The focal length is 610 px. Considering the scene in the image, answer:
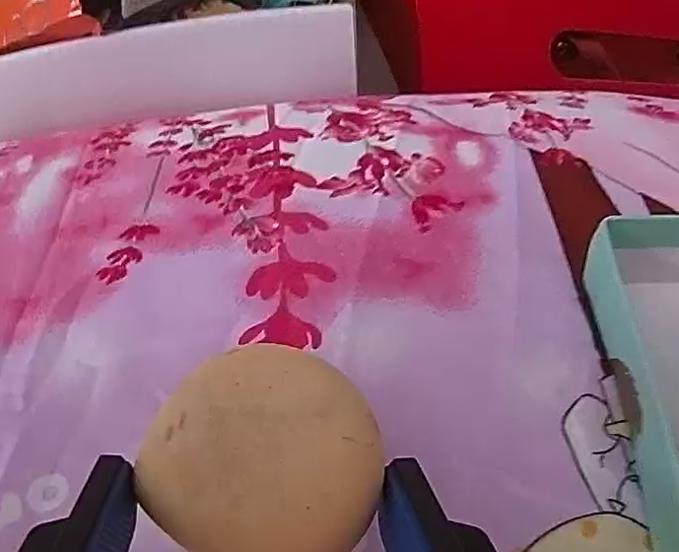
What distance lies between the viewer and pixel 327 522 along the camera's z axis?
4.16 inches

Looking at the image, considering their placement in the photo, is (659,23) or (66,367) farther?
(659,23)

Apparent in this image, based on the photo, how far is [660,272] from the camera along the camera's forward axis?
201 millimetres

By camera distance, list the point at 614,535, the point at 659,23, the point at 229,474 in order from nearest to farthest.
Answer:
1. the point at 229,474
2. the point at 614,535
3. the point at 659,23

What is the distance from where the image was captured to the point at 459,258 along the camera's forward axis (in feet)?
0.713

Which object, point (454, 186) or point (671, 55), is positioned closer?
point (454, 186)

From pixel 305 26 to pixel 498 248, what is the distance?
0.163 metres

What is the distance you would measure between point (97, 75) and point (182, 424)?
0.256 m

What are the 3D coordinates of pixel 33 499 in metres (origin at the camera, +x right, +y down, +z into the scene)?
(-0.089, 0.066, 0.153)

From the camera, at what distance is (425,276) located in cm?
21.2

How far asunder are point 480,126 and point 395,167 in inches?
2.09

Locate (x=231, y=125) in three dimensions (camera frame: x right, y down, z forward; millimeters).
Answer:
(-51, -74, 287)

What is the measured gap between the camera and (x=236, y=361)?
0.398 ft

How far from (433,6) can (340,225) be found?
194 millimetres

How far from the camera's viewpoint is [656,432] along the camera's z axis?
14.0cm

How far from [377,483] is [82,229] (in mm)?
177

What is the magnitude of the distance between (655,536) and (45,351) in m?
0.202

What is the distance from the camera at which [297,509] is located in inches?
4.12

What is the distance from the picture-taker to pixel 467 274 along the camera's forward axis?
0.694ft

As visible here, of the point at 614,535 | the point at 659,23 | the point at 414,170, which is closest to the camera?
the point at 614,535

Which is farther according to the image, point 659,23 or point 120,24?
point 659,23

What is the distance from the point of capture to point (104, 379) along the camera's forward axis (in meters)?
0.183

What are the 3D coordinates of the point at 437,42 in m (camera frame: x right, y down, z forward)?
(0.063, -0.143, 0.354)
